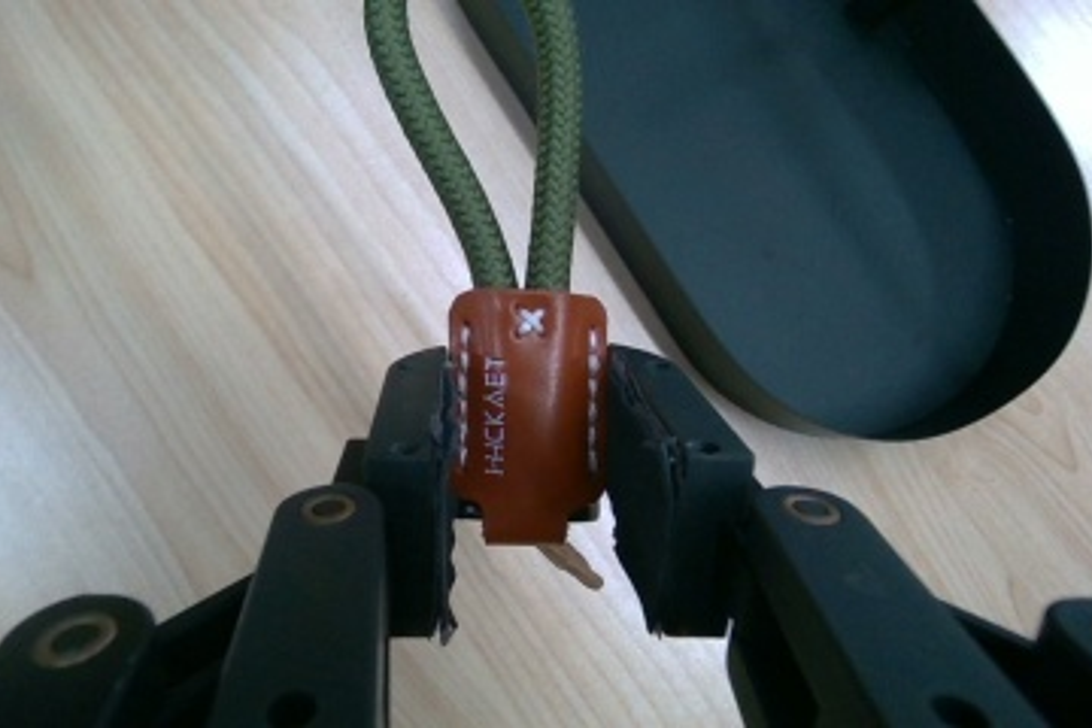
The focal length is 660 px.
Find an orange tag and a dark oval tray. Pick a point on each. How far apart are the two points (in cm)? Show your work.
Orange tag: pixel (529, 335), depth ≈ 9.4 cm
Dark oval tray: pixel (835, 189), depth ≈ 25.7 cm
Difference in the image plane ≈ 14.9 cm
Depth difference = 25.7 − 9.4 = 16.3 cm
Straight-line distance = √(difference in the image plane² + depth difference²) = √(14.9² + 16.3²) = 22.1 cm
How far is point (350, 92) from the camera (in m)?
0.246
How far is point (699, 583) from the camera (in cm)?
7.8
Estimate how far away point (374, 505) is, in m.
0.071
